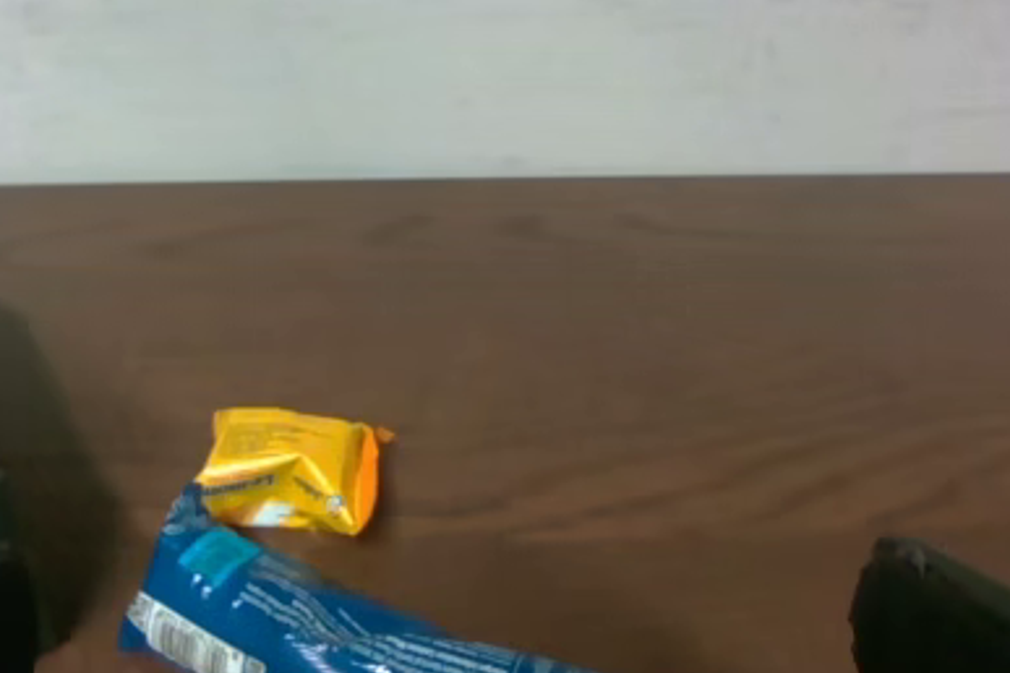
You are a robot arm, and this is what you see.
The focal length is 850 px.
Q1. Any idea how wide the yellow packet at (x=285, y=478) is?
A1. It measures about 4.2 cm.

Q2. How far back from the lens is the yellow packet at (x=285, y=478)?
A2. Estimated at 31.1 cm.

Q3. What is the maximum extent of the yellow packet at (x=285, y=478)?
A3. 6.2 cm or so.

